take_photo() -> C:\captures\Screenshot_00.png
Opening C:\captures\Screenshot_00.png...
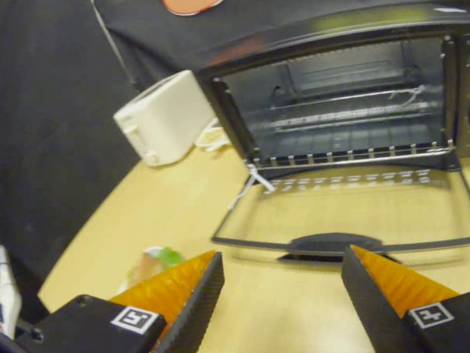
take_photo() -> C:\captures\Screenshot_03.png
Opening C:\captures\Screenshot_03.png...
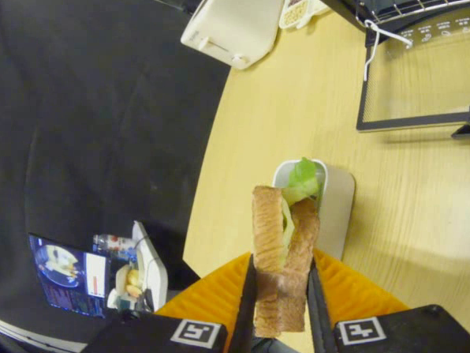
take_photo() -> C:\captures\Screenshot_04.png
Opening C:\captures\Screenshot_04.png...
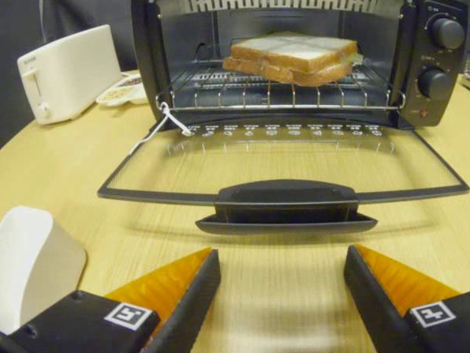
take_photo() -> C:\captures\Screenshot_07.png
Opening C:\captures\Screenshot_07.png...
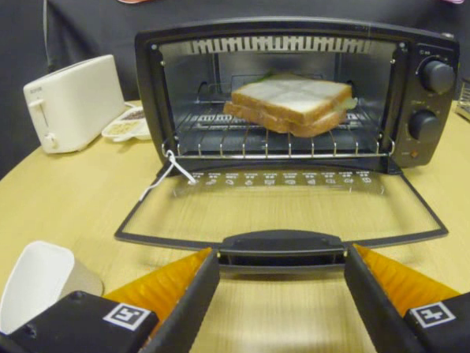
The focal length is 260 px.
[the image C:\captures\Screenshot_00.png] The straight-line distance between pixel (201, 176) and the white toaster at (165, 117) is 155 millimeters.
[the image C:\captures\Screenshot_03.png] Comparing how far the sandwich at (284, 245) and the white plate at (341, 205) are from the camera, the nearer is the sandwich.
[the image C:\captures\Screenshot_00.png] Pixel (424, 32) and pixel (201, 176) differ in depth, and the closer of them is pixel (424, 32).
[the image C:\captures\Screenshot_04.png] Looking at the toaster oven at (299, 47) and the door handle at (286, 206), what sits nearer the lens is the door handle.
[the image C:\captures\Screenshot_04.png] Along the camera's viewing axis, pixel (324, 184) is 140 millimeters out.
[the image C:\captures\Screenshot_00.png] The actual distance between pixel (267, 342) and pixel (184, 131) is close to 458 millimeters.
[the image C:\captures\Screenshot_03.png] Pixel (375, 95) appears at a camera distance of 219 millimeters.
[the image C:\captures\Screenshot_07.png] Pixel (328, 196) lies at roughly 245 millimeters from the camera.
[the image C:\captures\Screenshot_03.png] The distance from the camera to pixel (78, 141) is 738 millimeters.
